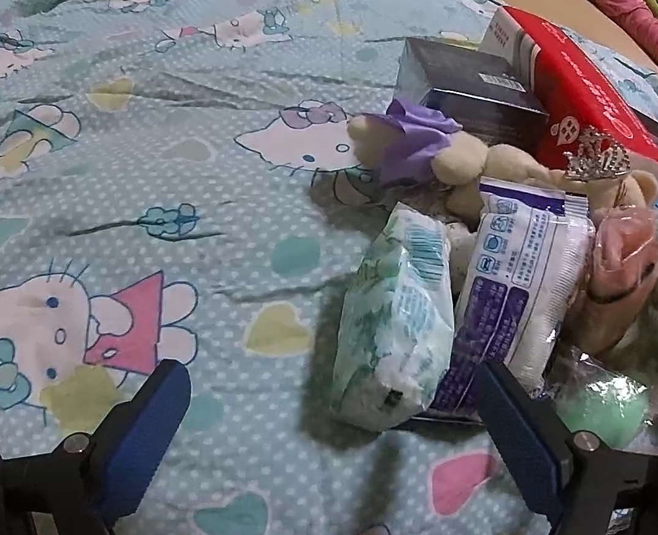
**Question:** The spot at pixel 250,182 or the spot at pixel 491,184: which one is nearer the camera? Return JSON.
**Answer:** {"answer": "spot at pixel 491,184"}

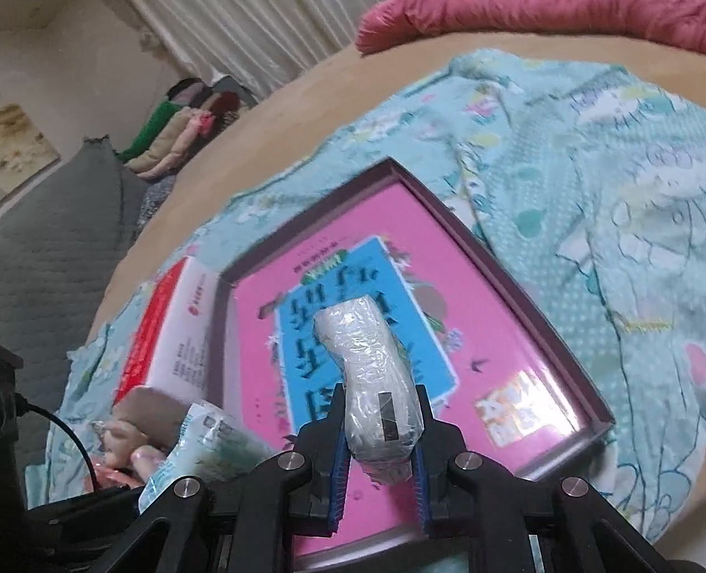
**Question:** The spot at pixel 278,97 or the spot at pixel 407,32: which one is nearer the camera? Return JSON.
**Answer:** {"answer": "spot at pixel 407,32"}

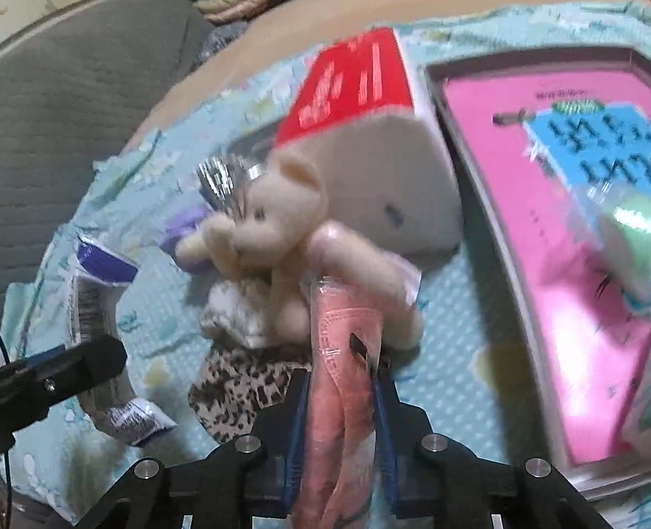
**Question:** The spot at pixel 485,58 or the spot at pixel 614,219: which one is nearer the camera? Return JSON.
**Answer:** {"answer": "spot at pixel 614,219"}

